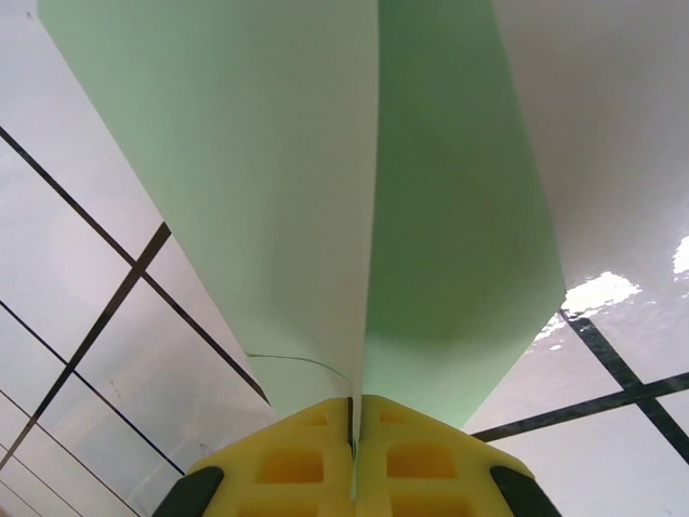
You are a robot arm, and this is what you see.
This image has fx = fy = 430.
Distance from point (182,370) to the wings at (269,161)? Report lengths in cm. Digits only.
9.9
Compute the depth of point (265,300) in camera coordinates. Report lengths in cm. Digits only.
12.3
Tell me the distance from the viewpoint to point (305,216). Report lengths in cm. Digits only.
10.3
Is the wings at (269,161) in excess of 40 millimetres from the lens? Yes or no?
yes
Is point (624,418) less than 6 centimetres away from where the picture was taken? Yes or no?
no
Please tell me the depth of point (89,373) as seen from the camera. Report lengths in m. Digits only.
0.195
